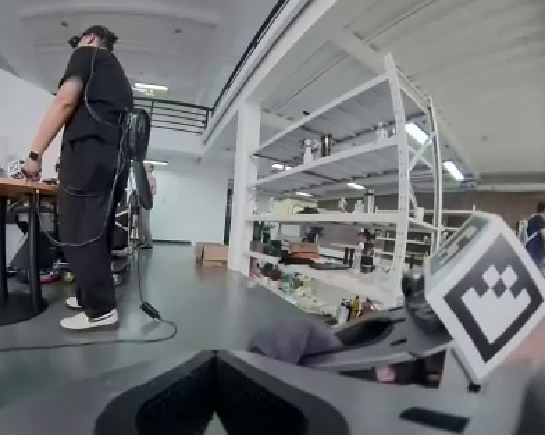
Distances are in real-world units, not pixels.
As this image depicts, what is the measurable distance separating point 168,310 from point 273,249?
1.32 metres

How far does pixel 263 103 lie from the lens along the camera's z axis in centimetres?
326.0

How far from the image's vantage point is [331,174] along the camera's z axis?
2007 millimetres

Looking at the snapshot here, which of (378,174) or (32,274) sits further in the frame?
(378,174)

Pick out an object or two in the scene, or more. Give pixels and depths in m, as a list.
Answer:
- cloth (291,342): 0.155 m

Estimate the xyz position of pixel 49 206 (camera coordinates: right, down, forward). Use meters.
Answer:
(-1.821, -0.170, 1.132)

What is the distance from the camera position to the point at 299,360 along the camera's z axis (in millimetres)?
154

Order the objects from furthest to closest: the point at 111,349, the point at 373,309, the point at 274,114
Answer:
the point at 274,114 → the point at 373,309 → the point at 111,349

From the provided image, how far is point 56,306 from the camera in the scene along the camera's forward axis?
0.78 m

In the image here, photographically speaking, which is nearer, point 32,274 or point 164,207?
point 32,274

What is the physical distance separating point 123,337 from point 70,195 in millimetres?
734

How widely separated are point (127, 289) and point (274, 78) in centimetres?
272.2

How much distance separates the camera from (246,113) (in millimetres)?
2837

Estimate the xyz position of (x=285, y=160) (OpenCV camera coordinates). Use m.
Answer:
(0.193, -0.775, 2.923)

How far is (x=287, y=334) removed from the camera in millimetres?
160

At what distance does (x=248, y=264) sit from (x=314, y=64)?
262.6 centimetres

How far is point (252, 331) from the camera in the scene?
110.7 centimetres

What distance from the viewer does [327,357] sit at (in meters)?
0.15
